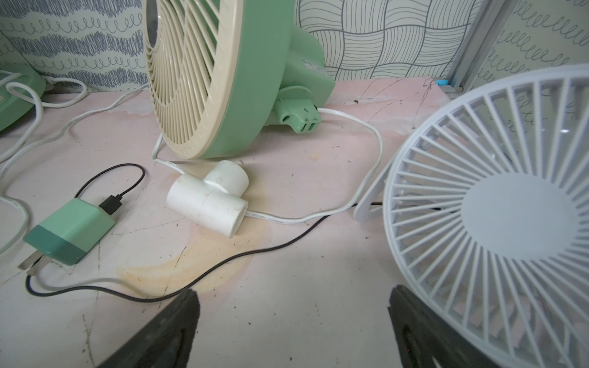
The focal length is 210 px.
Operator: What distance separates the point at x=268, y=284 from the point at x=325, y=184? Measure in cm. Format: JSON
Robot: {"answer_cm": 11.2}
Operator: What depth does the camera see the point at x=268, y=284 at? Measure in cm. Format: JSON
Robot: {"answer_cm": 16.8}
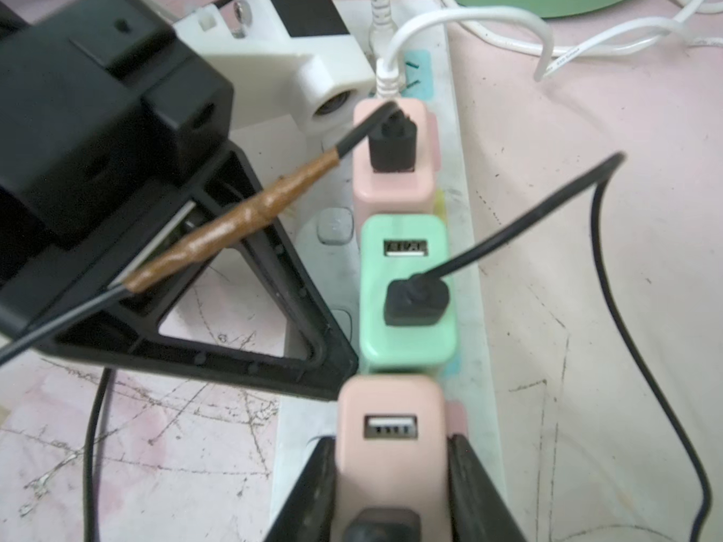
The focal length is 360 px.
Operator: What distance separates the point at x=478, y=62 from the point at x=312, y=97? Measure in cm. Format: JSON
Robot: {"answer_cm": 14.4}
Operator: What depth does the camera see the point at x=478, y=62 at? Measure in cm. Format: JSON
Robot: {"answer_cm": 22.5}
